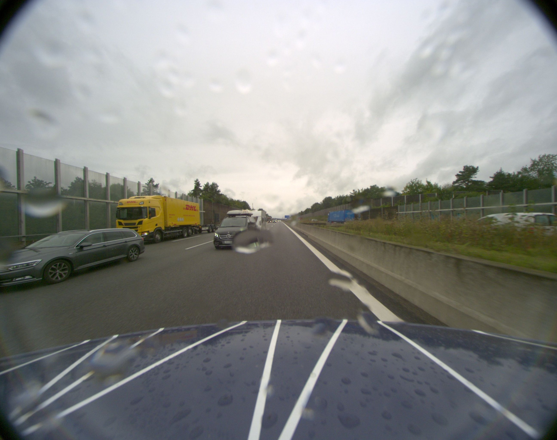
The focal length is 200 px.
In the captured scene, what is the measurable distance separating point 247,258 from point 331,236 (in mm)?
3977

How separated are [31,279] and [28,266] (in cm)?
35

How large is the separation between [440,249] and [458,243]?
48cm

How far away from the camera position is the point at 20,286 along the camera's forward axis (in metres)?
4.97

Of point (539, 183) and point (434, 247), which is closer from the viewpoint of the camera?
point (434, 247)

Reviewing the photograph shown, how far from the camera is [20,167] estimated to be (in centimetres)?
1195

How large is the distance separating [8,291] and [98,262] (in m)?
1.89

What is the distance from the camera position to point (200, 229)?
24773 millimetres

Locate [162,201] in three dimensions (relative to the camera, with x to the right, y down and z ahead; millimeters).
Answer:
(-10056, -1798, 16742)

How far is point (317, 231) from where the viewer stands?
12.8 metres

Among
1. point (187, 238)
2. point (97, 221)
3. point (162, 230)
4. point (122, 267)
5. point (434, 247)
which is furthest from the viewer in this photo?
point (97, 221)

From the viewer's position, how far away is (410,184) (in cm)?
6824

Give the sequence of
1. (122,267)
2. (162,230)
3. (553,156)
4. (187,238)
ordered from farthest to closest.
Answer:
(553,156) > (187,238) > (162,230) > (122,267)

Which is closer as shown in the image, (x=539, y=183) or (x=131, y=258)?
(x=131, y=258)

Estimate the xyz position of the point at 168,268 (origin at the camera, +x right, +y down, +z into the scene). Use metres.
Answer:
(-4.16, 1.72, 7.30)

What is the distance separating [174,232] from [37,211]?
31.0 m

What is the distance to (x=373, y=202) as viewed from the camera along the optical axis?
75.1 metres

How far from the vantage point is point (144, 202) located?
15001mm

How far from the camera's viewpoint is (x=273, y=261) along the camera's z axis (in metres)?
7.75

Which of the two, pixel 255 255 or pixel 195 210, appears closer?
pixel 255 255

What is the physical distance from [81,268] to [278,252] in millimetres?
7207

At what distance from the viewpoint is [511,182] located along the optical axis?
5775 centimetres

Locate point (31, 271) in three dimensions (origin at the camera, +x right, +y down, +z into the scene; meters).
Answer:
(-6.42, 1.27, 5.06)
